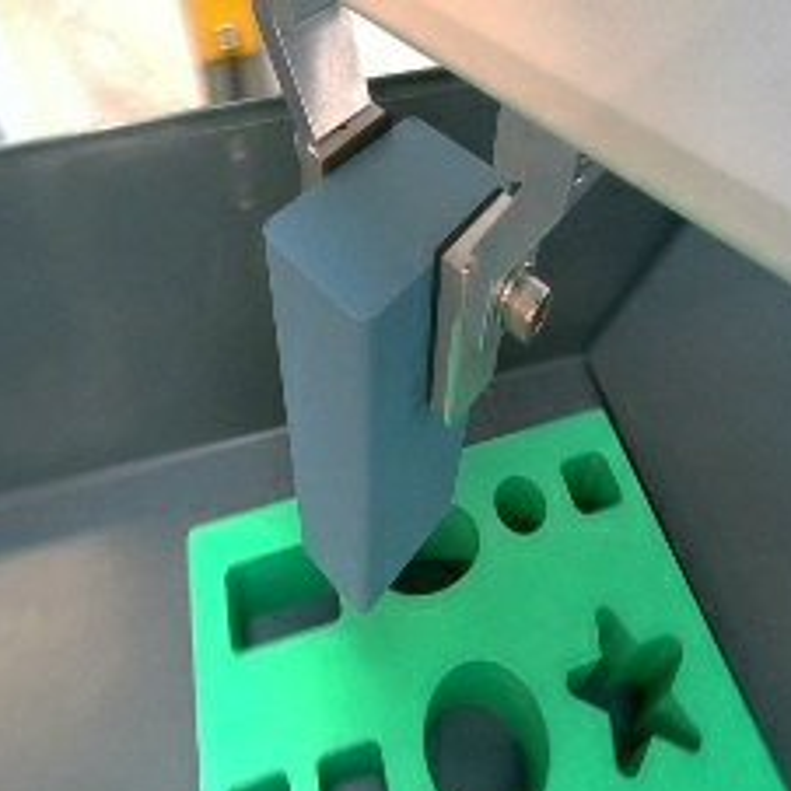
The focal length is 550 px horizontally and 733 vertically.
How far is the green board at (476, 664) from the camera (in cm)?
24.5
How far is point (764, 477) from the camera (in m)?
0.28
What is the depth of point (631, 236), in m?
0.34
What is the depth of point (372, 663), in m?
0.24
